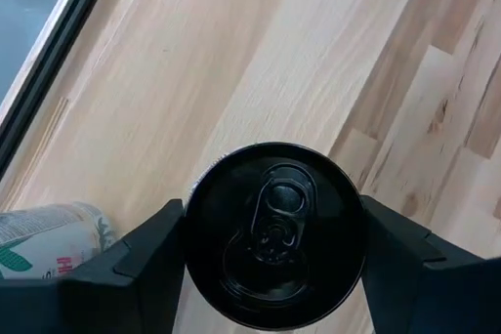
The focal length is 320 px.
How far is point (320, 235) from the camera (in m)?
0.091
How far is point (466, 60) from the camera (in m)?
0.407
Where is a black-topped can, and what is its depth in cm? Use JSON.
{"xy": [274, 227], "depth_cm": 9.1}
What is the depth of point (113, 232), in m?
0.237
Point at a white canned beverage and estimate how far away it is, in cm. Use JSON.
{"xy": [27, 244], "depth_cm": 14.0}
